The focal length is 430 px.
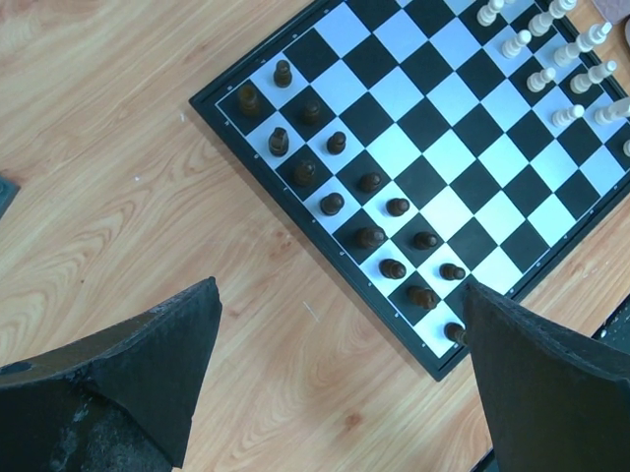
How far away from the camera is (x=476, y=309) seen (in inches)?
5.20

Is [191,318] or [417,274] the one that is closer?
[191,318]

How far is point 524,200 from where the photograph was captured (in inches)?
14.61

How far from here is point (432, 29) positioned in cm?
36.9

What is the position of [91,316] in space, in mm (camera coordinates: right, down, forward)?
(-184, 66, 361)

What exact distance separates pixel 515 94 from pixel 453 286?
0.18 m

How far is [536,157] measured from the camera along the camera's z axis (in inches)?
14.69

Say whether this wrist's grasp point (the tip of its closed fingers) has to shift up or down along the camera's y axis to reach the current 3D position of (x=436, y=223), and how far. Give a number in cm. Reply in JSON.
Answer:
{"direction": "up", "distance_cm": 3.0}

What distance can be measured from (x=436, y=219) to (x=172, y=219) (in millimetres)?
225

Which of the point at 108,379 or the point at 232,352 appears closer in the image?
the point at 108,379

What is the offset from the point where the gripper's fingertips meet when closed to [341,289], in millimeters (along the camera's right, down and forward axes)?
(14, 29, 229)

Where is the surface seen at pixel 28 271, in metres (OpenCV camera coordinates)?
(-0.232, 0.029, 0.359)

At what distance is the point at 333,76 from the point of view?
36.1cm

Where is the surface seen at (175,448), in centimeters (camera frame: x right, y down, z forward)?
(-3.6, 5.6, 11.2)

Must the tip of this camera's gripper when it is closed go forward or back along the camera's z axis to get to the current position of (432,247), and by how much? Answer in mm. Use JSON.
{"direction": "forward", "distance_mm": 198}

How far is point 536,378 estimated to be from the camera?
0.09 meters

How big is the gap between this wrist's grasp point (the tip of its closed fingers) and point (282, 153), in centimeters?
21.9

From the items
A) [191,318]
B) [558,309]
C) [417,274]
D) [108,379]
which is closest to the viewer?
[108,379]

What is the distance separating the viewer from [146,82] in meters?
0.37

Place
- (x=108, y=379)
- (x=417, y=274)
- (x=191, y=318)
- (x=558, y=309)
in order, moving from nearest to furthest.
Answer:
(x=108, y=379) < (x=191, y=318) < (x=417, y=274) < (x=558, y=309)

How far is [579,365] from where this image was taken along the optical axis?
76 millimetres

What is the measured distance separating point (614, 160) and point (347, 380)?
0.32 meters

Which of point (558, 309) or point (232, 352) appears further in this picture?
point (558, 309)

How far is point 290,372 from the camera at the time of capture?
0.37 metres

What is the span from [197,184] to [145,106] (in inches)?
3.08

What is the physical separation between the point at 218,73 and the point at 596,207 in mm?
363

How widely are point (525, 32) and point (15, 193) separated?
0.44 m
